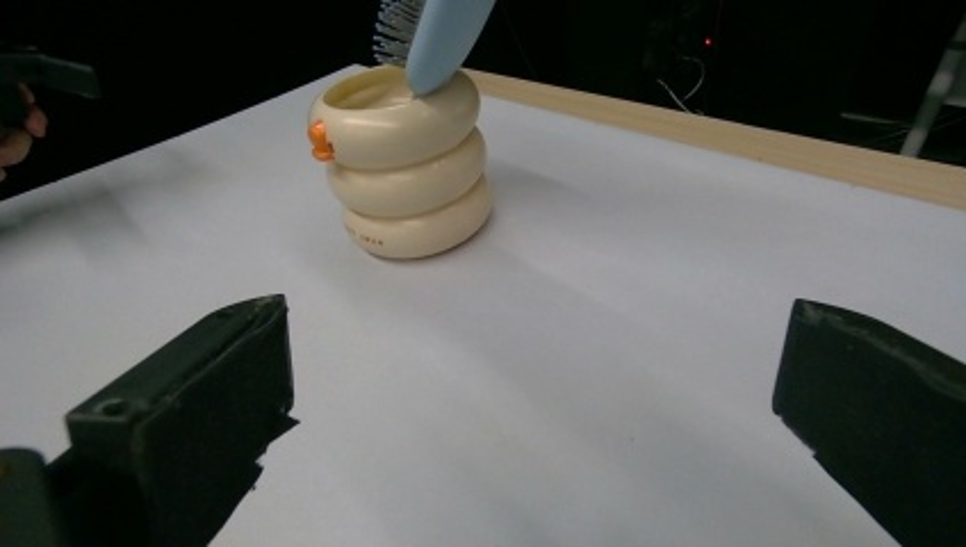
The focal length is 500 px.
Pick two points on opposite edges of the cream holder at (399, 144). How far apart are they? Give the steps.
True span ≈ 9.7 cm
Edges: (326, 171), (487, 150)
Span in pixels = √((487 − 326)² + (171 − 150)²) = 162 px
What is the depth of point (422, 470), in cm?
20.7
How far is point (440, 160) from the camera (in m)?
0.28
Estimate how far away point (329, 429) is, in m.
0.23
